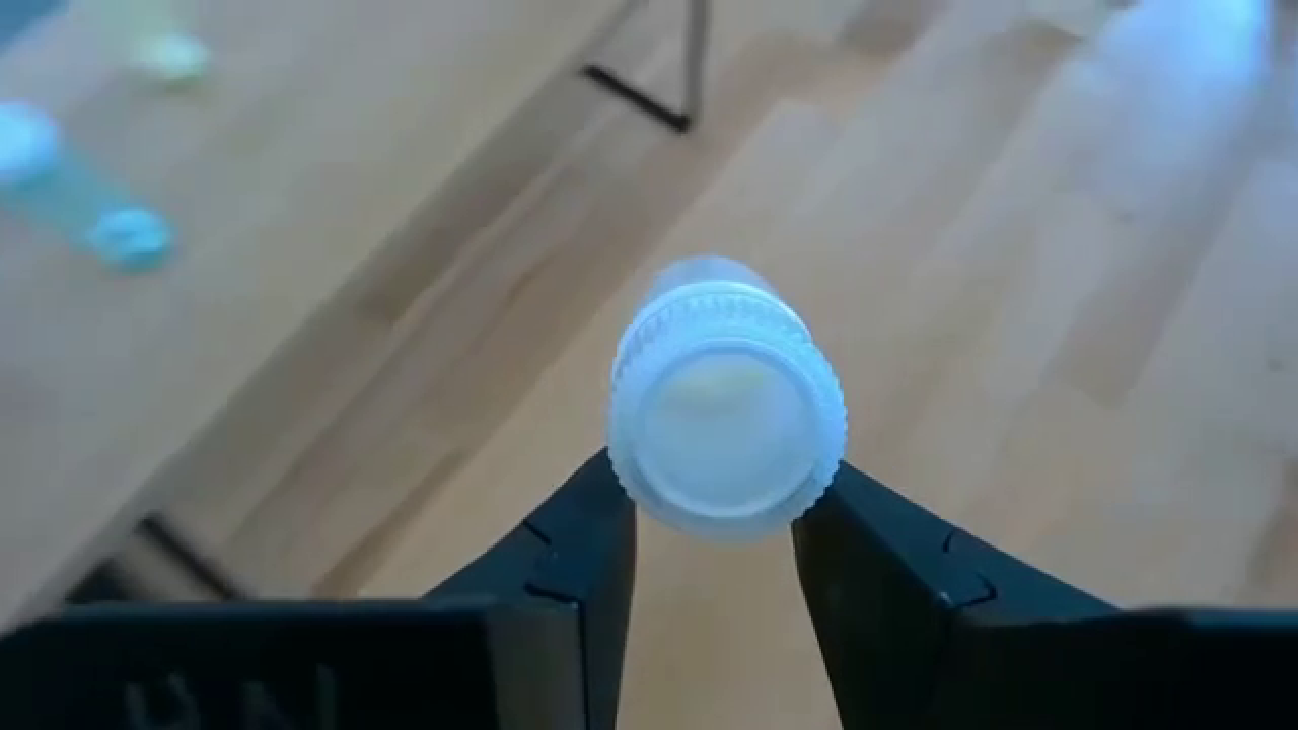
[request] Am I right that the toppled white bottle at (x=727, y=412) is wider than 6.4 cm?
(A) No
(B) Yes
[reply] (A) No
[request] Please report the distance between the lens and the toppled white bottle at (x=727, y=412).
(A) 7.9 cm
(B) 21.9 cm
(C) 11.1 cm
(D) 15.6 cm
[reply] (A) 7.9 cm
